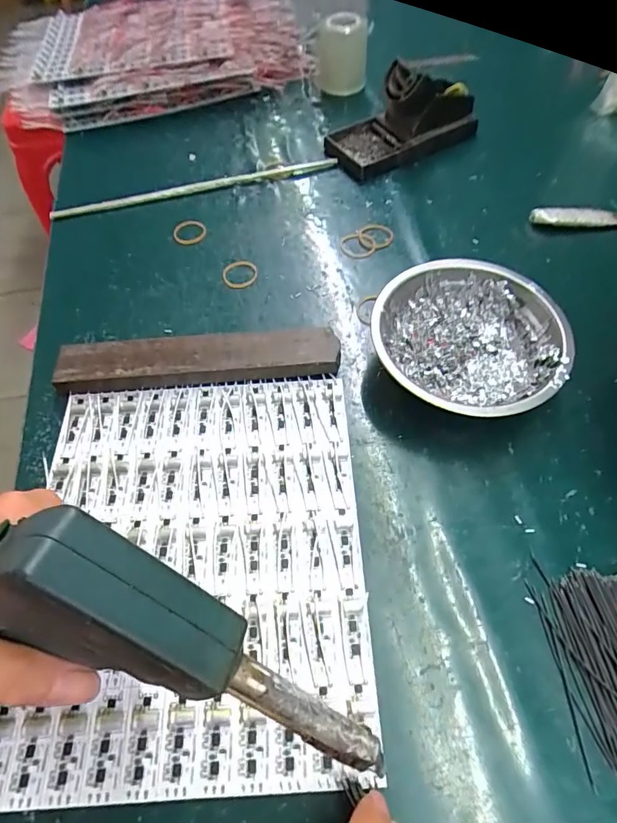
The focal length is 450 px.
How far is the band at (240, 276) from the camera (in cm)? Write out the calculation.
Edge pixels: (222, 275), (258, 275)
Real size ≈ 3.1 cm
Size in pixels = 258 - 222 = 36 px
Distance = focal length · real size / size in pixels = 450 · 3.1 / 36 = 38.8 cm
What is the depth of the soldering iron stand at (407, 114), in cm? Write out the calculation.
Edge pixels: (448, 80), (356, 181)
Real size ≈ 12.5 cm
Size in pixels = √((448 - 356)² + (181 - 80)²) = 137 px
Distance = focal length · real size / size in pixels = 450 · 12.5 / 137 = 41.1 cm
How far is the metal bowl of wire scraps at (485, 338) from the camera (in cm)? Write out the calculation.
Edge pixels: (371, 338), (573, 338)
Real size ≈ 13.9 cm
Size in pixels = 573 - 371 = 202 px
Distance = focal length · real size / size in pixels = 450 · 13.9 / 202 = 31.0 cm
